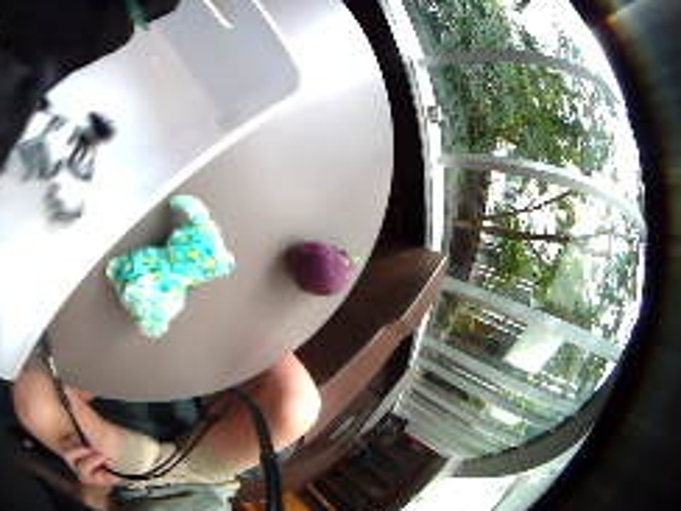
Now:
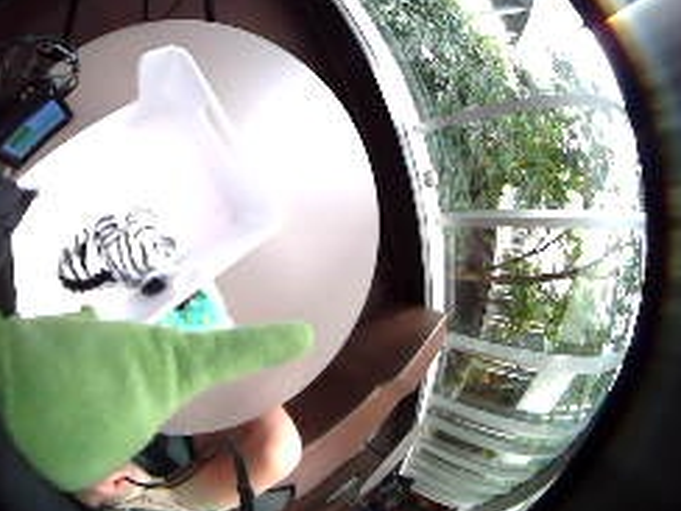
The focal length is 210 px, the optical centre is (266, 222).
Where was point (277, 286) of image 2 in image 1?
[285, 211]
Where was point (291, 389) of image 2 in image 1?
[302, 332]
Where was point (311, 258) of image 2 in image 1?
[323, 177]
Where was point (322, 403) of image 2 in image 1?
[327, 344]
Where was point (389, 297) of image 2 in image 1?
[388, 236]
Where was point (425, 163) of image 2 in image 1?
[430, 98]
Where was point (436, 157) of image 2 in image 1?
[440, 95]
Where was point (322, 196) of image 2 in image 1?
[334, 104]
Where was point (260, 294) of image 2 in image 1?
[265, 222]
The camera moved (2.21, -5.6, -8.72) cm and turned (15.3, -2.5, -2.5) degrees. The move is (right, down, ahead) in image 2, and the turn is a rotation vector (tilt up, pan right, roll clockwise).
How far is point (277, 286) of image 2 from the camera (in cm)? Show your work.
Match in image 1: (285, 211)
Lens distortion: small
Corrected for the turn = (285, 211) rotated by (-15.3, 2.5, 2.5) degrees = (294, 269)
Parallax in x = 294 − 277 = 17 px
Pixels from centre = 294 − 266 = 28 px
Depth = (focal length × move right − pixels from centre × move ahead) ÷ parallax = (210 × 2.21 − 28 × (-8.72)) ÷ 17 = (464.1 − (-244.16)) ÷ 17 = 708.26 ÷ 17 = 41.7 cm
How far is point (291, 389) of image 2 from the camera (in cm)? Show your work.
Match in image 1: (302, 332)
Lens distortion: too large to triangulate
Estimated depth ≈ 43.8 cm
